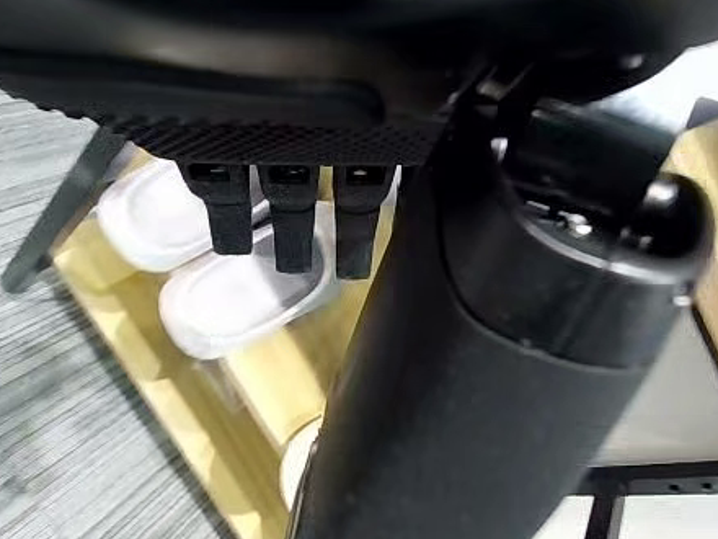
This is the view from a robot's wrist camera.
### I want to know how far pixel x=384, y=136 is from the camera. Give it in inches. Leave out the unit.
2.8

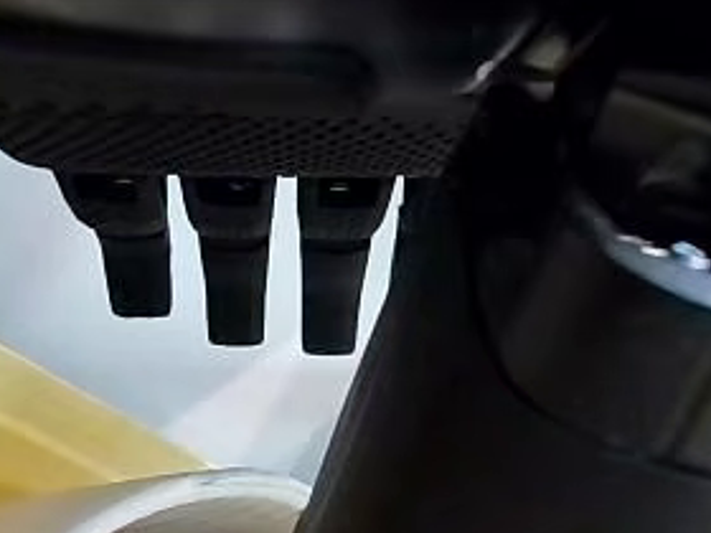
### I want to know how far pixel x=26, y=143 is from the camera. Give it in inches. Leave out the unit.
3.0

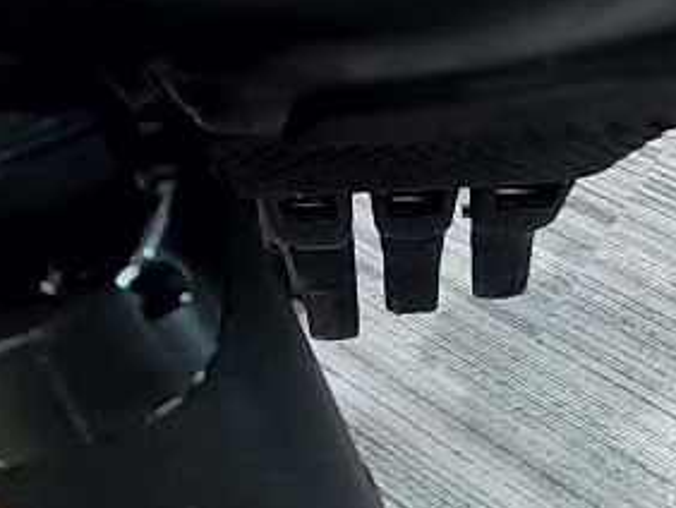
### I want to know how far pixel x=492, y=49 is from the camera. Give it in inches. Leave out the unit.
2.0

